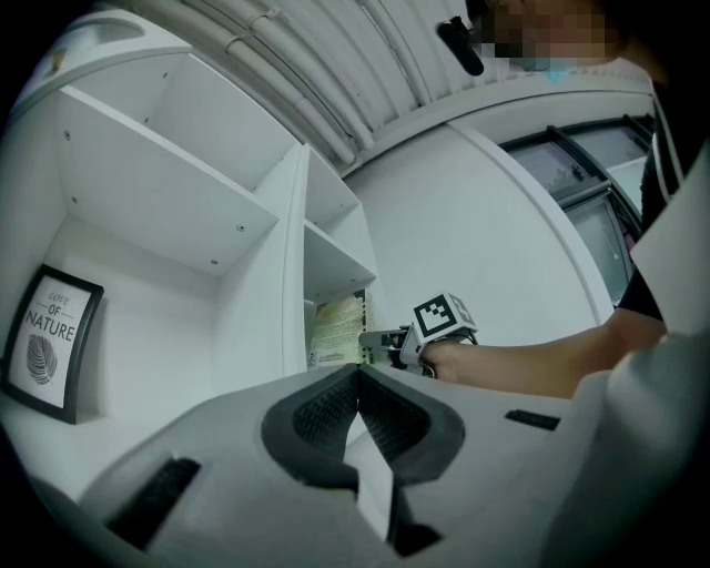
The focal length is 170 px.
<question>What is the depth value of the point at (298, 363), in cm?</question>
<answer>~15.2 cm</answer>
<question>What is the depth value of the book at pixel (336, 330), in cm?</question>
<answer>~40.0 cm</answer>
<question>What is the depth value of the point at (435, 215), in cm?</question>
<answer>~77.3 cm</answer>
